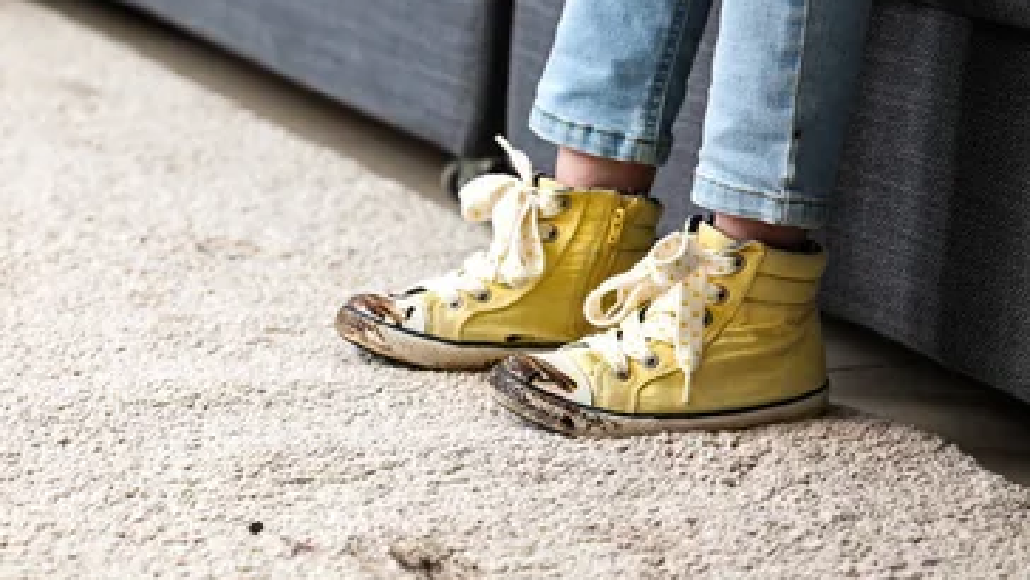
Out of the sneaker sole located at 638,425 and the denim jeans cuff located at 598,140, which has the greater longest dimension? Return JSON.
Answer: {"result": "sneaker sole"}
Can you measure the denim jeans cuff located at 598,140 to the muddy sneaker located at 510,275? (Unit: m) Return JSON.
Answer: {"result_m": 0.1}
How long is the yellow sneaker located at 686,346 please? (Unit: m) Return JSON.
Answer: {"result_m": 0.2}
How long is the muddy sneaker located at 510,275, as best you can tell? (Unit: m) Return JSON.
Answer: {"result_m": 0.2}
